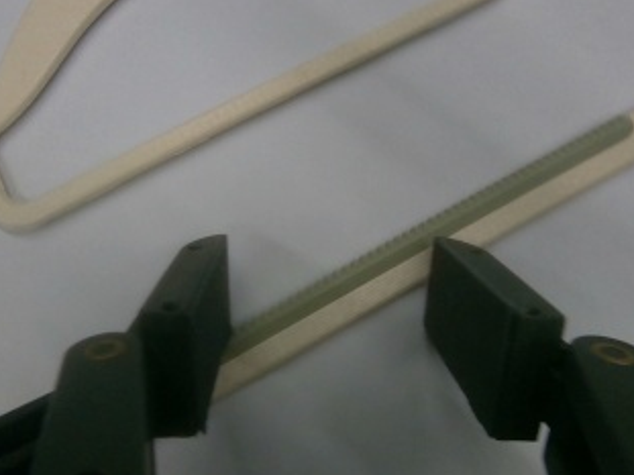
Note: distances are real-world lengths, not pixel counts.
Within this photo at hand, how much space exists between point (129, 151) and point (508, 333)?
88 mm

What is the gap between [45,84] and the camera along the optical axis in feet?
0.36

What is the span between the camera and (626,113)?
5.03 inches

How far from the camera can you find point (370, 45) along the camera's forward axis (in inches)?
5.05

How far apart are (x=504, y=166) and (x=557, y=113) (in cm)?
2.5

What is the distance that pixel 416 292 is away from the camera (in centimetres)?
9.8

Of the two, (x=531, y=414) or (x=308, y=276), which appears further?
(x=308, y=276)

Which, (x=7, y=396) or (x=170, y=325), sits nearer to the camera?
(x=170, y=325)

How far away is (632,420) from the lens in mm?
55

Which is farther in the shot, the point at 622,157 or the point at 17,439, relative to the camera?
the point at 622,157

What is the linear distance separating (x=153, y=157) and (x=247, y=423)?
63 mm

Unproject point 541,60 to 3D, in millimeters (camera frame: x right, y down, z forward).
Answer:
(63, -50, 129)

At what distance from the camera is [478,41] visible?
0.13 meters

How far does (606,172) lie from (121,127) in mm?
128

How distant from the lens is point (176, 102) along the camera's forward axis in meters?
0.12

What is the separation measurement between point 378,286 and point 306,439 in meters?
0.04

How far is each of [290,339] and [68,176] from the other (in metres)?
0.07

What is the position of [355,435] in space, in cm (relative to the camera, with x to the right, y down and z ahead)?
(0.8, 4.0, 9.1)

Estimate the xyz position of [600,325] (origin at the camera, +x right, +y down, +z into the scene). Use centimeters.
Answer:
(6.3, 2.0, 10.3)

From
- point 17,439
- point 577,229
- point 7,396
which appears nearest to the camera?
point 17,439

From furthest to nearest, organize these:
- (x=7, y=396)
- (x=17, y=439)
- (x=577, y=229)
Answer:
(x=577, y=229)
(x=7, y=396)
(x=17, y=439)

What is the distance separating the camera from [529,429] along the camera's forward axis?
0.07 m

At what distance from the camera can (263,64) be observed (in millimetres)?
126
